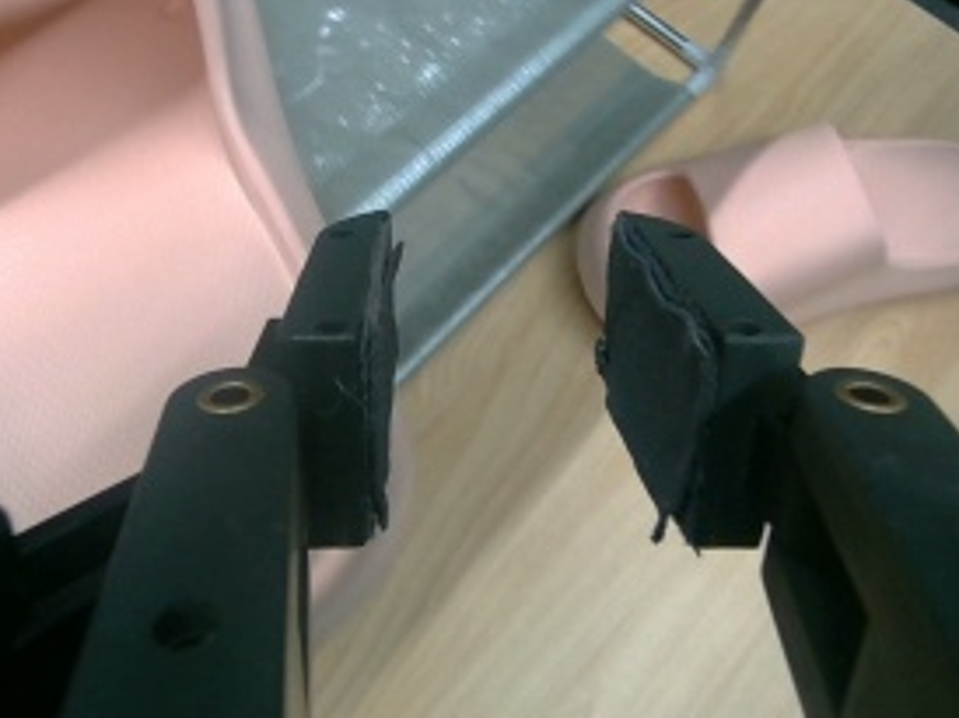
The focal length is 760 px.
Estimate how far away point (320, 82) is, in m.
0.225
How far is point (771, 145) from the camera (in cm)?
37.9
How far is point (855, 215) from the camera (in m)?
0.346
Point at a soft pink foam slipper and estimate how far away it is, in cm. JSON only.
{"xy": [855, 222], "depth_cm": 34.6}
